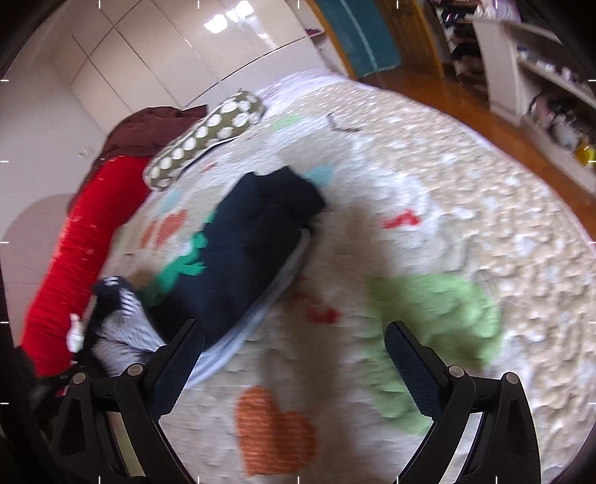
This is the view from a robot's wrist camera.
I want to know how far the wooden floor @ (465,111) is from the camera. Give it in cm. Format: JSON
{"estimate_cm": 93.7}

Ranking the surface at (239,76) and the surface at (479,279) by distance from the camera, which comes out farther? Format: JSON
{"estimate": "surface at (239,76)"}

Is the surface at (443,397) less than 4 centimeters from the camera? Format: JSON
{"estimate": false}

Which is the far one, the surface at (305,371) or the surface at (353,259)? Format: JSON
{"estimate": "surface at (353,259)"}

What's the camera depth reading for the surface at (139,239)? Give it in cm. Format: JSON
{"estimate_cm": 43.9}

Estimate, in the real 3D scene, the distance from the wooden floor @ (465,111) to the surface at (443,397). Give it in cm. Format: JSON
{"estimate_cm": 169.8}

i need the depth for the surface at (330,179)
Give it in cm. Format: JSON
{"estimate_cm": 18.7}

